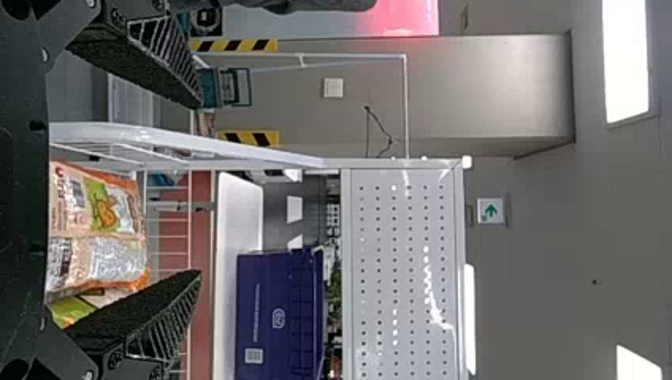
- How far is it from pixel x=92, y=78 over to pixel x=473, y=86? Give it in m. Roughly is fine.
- Roughly 2.1 meters.
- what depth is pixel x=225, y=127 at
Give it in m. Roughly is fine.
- About 2.3 meters from the camera.
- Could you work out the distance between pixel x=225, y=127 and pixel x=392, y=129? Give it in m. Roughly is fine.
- Around 1.1 meters.
